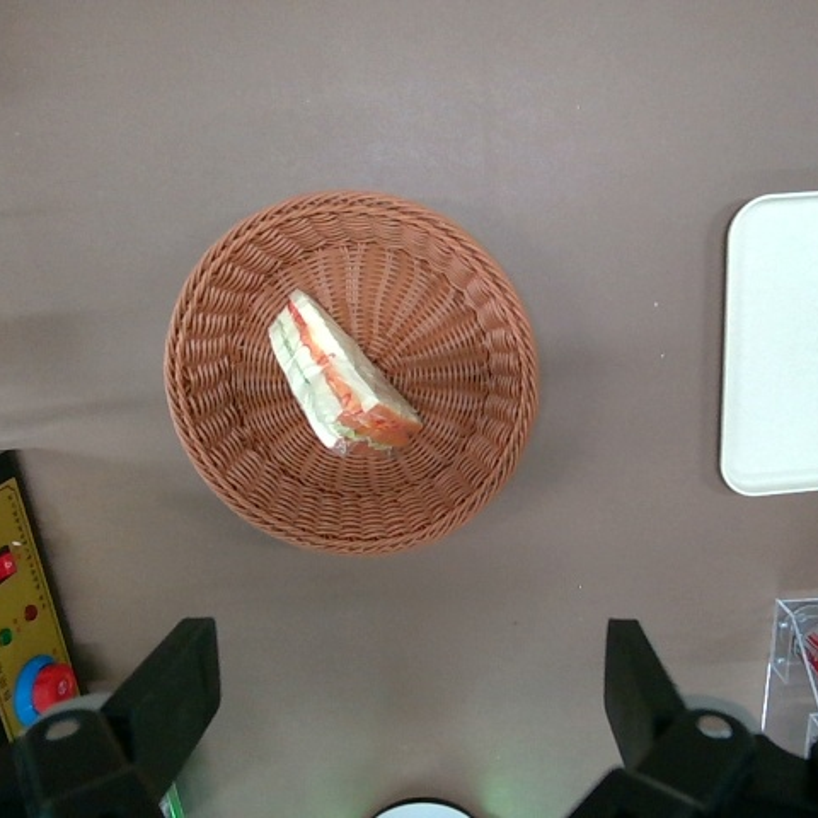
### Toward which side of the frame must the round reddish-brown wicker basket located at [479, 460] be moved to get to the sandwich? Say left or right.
Left

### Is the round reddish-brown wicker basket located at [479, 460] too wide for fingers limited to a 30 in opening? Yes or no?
No

